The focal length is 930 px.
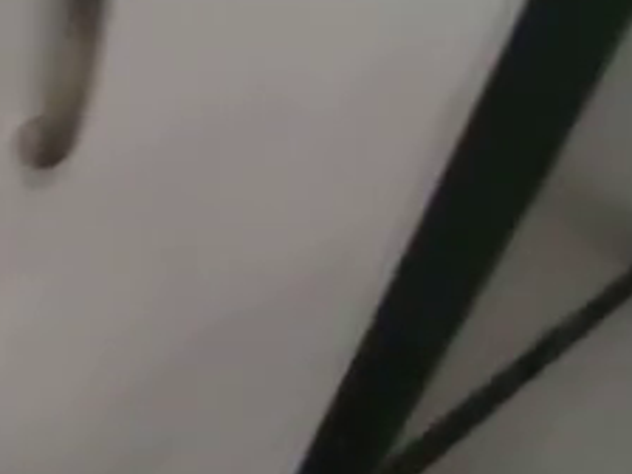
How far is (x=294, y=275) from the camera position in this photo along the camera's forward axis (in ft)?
1.47

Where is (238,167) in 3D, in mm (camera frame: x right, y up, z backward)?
(-32, 26, -360)

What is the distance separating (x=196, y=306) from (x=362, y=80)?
124mm

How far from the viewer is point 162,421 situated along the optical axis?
1.346 ft

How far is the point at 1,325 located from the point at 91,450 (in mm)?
105

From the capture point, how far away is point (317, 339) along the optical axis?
518 mm

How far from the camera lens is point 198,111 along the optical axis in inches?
12.75

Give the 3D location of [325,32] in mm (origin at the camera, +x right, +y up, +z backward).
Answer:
(2, 80, -372)

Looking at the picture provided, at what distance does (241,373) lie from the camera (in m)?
0.45

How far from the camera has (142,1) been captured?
27.7 cm

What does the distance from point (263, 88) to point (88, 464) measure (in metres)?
0.17

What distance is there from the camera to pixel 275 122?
369mm

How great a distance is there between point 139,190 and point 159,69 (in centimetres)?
4.3

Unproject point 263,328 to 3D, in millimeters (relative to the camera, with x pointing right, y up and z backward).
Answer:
(-27, -45, -449)

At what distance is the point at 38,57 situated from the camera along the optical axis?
0.25m

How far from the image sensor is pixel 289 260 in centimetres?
43.5
